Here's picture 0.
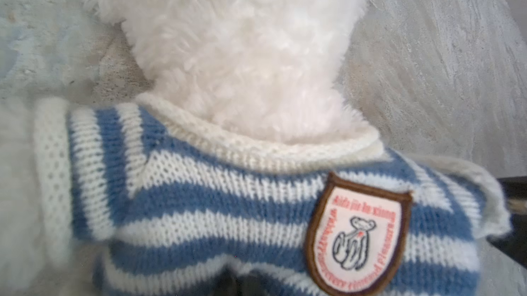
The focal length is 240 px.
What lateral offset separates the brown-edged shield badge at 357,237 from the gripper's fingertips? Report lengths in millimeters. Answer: 39 to the right
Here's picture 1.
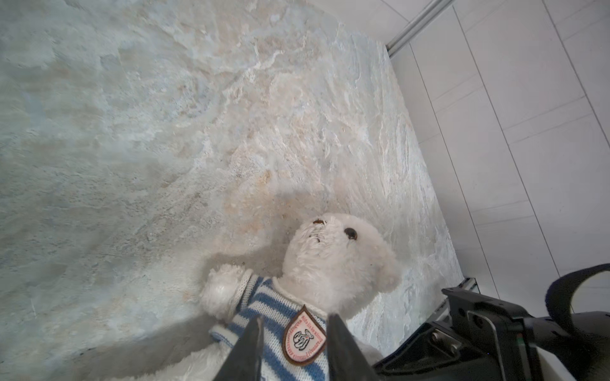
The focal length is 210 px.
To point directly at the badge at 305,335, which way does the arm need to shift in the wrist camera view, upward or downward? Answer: down
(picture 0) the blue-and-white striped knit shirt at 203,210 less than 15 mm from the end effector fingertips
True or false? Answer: false
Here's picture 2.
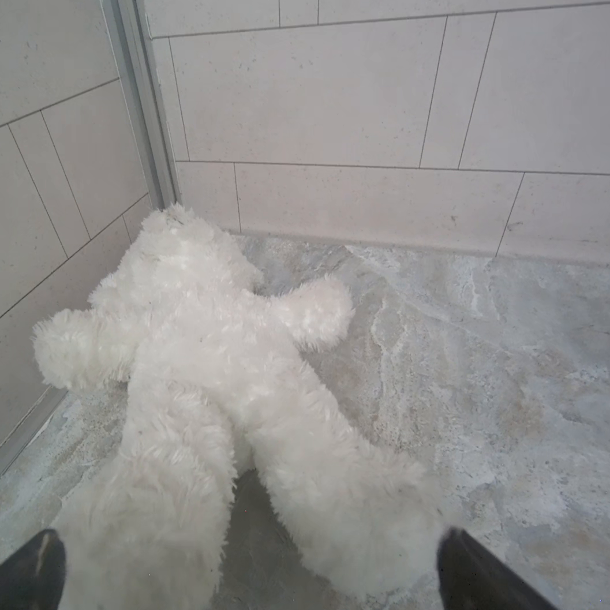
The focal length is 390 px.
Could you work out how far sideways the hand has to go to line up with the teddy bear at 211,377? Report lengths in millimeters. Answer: 19 to the left
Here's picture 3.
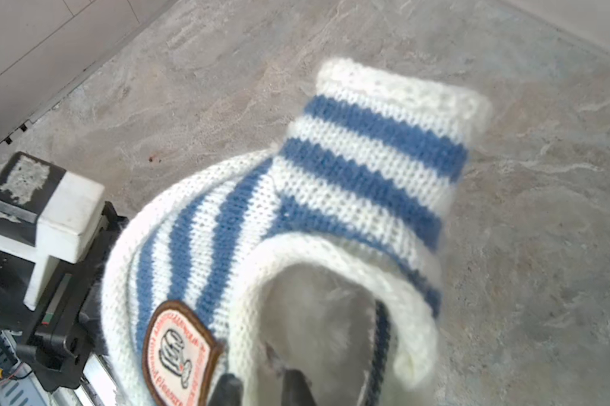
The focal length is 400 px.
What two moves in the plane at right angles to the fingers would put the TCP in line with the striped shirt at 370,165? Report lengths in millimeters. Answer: 31 to the right, 43 up
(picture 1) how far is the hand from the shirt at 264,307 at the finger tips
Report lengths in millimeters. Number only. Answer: 109
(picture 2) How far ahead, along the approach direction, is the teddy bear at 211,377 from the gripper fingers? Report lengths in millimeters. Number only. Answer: 126
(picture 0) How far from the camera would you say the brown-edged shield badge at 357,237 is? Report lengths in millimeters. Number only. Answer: 75
